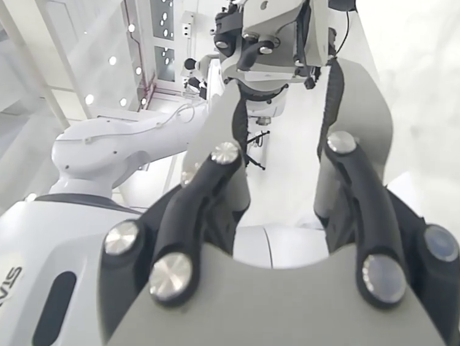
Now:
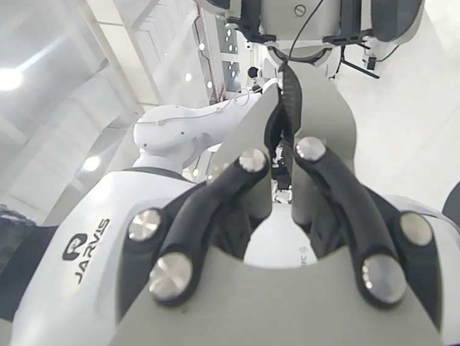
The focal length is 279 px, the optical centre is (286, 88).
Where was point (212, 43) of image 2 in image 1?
[144, 26]
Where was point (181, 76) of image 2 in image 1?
[104, 59]
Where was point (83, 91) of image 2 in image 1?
out of view
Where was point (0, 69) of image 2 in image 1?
out of view
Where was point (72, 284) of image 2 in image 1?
out of view
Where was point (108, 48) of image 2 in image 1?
[7, 18]
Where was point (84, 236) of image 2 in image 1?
out of view
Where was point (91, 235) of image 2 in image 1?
out of view
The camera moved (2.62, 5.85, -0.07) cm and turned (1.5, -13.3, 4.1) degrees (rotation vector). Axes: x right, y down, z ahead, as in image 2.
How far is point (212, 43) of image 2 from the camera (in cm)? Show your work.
In image 1: (144, 26)
Lens distortion: small
Without the rotation = (144, 26) rotated by (-1.5, 13.3, -4.1) degrees = (215, 46)
Parallax in x = 215 - 212 = 3 px, too small to triangulate
Depth by eye ~ 597.2 cm
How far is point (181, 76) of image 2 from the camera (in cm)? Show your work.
In image 1: (104, 59)
Lens distortion: too large to triangulate
Depth by eye ~ 598.8 cm
